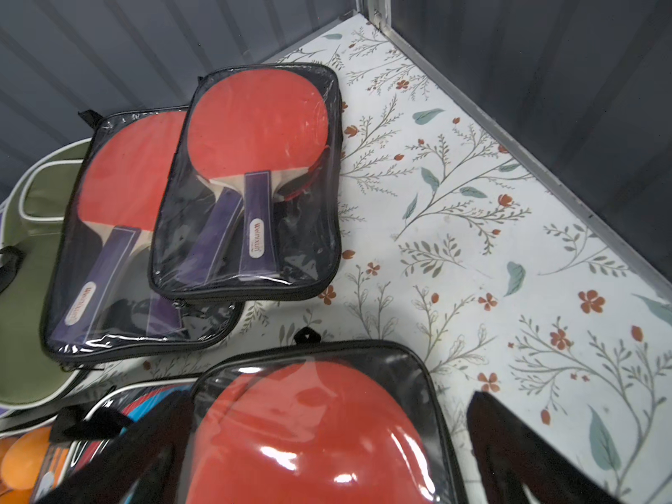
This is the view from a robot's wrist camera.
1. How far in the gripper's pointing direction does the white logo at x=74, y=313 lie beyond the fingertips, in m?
Around 0.123 meters forward.
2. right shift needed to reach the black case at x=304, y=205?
no
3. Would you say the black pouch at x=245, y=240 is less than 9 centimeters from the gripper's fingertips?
no
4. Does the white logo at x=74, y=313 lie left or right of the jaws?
Confirmed: left.
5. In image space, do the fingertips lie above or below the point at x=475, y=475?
In the image, the fingertips are above the point at x=475, y=475.
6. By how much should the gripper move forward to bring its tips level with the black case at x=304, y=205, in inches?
7.4 inches forward.
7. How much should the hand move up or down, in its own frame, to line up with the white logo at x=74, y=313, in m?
It's 0.063 meters down.
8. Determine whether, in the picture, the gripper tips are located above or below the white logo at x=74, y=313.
In the picture, the gripper tips are below the white logo at x=74, y=313.
